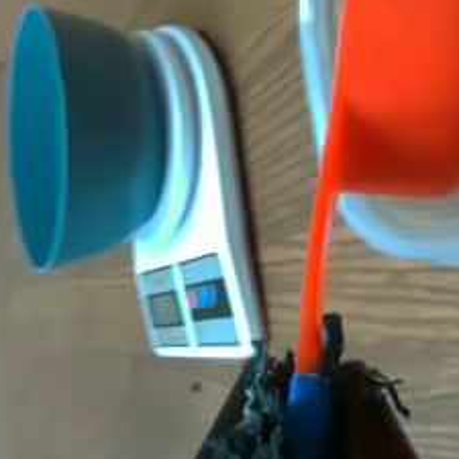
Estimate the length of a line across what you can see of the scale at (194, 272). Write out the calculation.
Real span ≈ 21.1 cm
Edges: (157, 27), (208, 358)
Span in the image = √((208 − 157)² + (358 − 27)²) = 335 px
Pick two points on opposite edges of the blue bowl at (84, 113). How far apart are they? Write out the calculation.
Real span ≈ 13.8 cm
Edges: (86, 19), (86, 256)
Span in the image = 256 − 19 = 237 px
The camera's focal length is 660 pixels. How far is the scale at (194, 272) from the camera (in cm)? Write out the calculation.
Depth = focal length × real span / span in the image = 660 × 21.1 / 335 = 41.6 cm
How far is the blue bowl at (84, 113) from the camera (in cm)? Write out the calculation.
Depth = focal length × real span / span in the image = 660 × 13.8 / 237 = 38.4 cm
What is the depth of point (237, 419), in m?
0.072
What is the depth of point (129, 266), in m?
0.577
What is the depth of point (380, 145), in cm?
10.2
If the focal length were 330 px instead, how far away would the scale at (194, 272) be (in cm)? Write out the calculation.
Depth = focal length × real span / span in the image = 330 × 21.1 / 335 = 20.8 cm
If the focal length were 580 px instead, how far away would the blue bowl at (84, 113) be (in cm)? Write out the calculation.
Depth = focal length × real span / span in the image = 580 × 13.8 / 237 = 33.8 cm
